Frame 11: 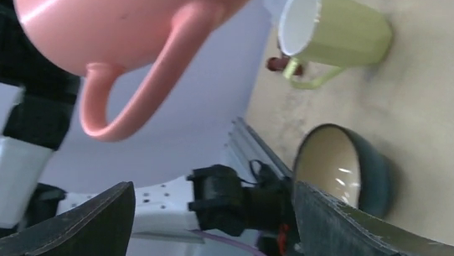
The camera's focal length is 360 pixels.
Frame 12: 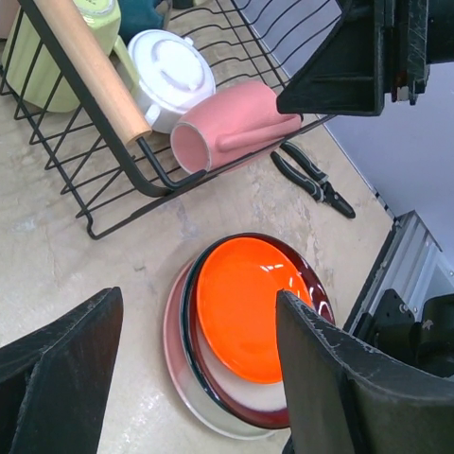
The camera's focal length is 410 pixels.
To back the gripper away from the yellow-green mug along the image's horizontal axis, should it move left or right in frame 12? Right.
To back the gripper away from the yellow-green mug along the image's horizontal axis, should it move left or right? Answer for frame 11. Left.
